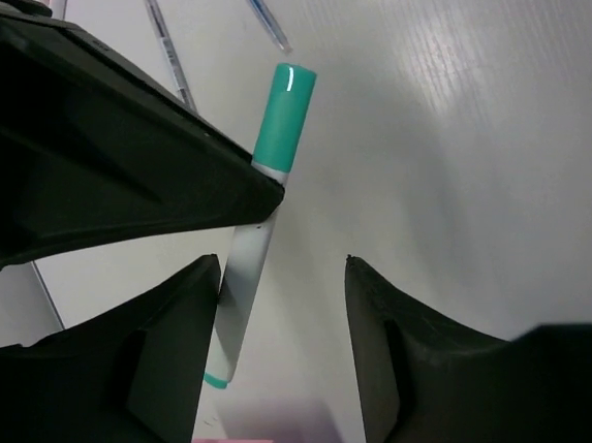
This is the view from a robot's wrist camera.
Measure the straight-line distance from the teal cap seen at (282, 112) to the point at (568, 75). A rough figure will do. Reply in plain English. In the real scene, the teal cap seen at (282, 112) and the point at (568, 75) are separated by 21 cm, point to point.
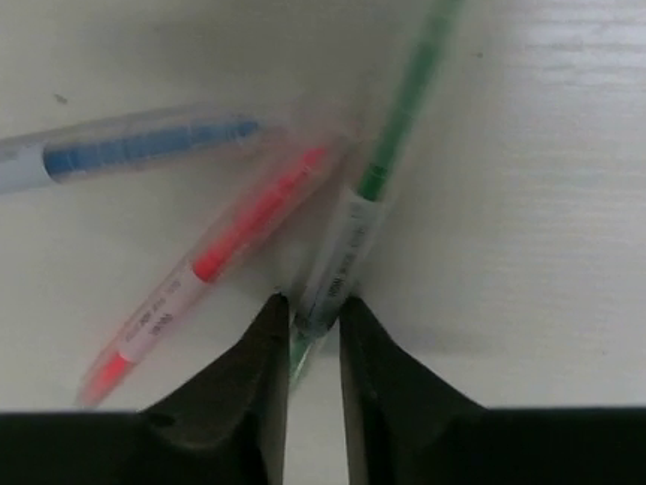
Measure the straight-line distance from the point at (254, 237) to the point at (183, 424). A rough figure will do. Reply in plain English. In the real scene, the point at (254, 237) and the point at (183, 424) are separated by 6 cm, point to point.
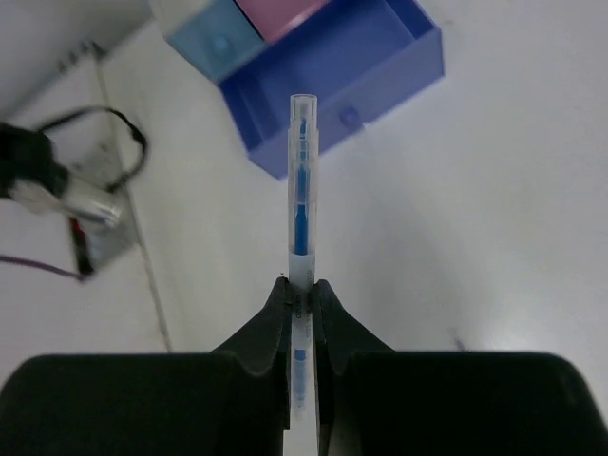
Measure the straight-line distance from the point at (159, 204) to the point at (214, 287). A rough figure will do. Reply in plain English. In the real scene, the point at (159, 204) and the point at (214, 287) are separated by 16 cm, point to point.
